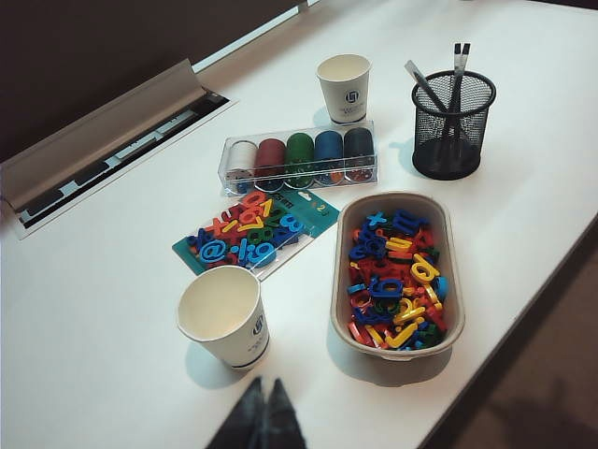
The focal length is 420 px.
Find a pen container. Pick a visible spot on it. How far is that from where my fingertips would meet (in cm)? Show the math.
Where the fingertips would meet: at (265, 395), depth ≈ 9.5 cm
Pen container: at (451, 126), depth ≈ 47.3 cm
Ahead = object depth − fingertip depth = 47.3 − 9.5 = 37.8 cm
Right of the fingertips ≈ 17.0 cm
Down from the fingertips ≈ -14.8 cm
Straight-line distance = √(ahead² + right² + down²) = √(37.8² + 17.0² + (-14.8)²) = 44.0 cm
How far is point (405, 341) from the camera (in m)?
0.38
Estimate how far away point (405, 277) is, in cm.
41.4
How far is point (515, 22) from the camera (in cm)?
74.8
